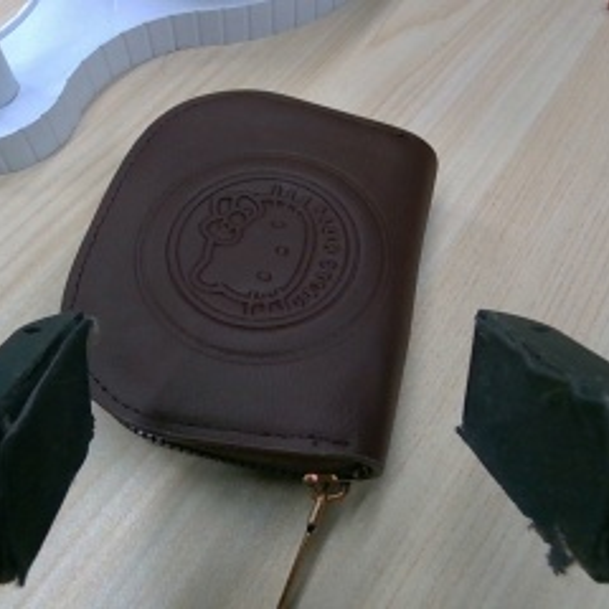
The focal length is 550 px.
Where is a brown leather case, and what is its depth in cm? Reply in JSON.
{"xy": [242, 280], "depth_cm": 13.7}
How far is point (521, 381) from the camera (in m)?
0.081
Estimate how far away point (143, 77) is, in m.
0.219
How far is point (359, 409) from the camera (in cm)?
12.1
